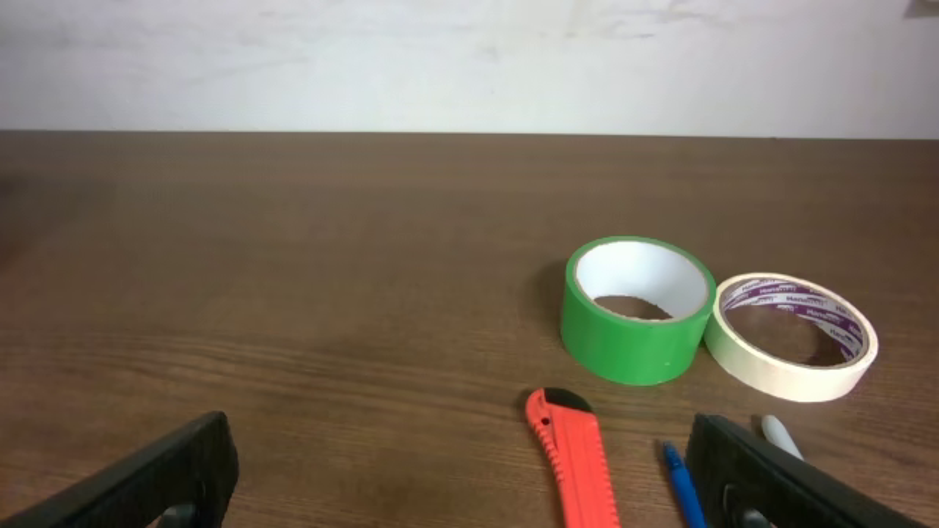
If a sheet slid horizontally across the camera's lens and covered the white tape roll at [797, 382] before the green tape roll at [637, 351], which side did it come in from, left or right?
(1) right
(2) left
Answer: 1
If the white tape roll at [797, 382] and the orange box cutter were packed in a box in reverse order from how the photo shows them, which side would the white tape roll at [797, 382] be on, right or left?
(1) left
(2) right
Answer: 1
